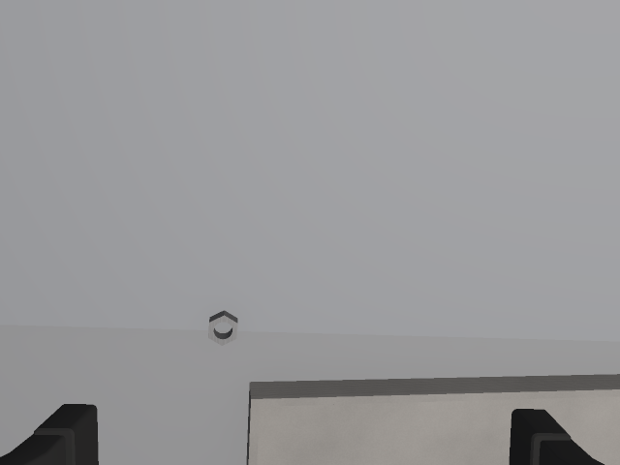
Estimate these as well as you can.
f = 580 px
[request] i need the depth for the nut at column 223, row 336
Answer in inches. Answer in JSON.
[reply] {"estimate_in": 10.6}
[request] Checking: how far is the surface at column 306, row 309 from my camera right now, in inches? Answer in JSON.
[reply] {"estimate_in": 10.8}
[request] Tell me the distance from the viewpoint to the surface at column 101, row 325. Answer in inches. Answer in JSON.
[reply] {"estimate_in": 10.3}
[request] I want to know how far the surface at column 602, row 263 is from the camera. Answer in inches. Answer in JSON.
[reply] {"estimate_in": 11.5}
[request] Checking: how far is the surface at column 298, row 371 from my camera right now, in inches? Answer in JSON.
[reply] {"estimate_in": 11.2}
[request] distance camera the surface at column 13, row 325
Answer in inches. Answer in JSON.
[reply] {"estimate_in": 10.2}
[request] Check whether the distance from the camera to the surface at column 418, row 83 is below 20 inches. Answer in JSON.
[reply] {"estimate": true}
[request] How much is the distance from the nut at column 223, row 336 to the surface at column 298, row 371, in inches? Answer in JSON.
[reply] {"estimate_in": 1.7}
